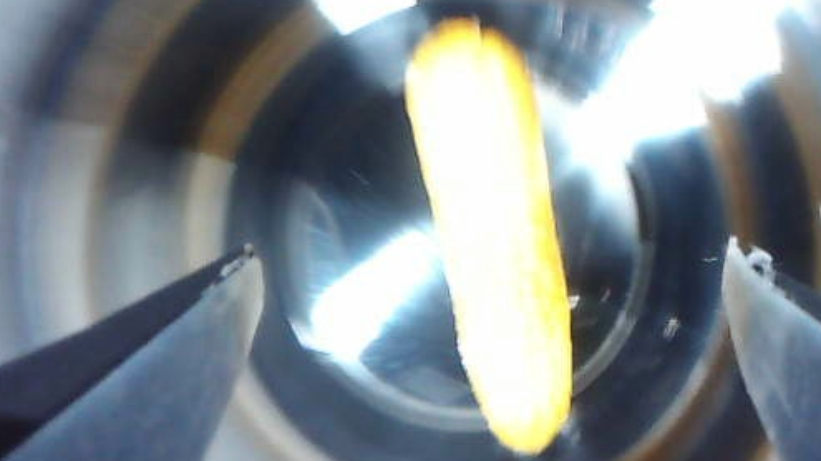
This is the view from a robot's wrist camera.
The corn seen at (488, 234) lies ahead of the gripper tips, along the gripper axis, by 0.091 meters.
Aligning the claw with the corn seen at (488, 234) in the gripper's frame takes 0.005 meters to the left and 0.045 meters down.
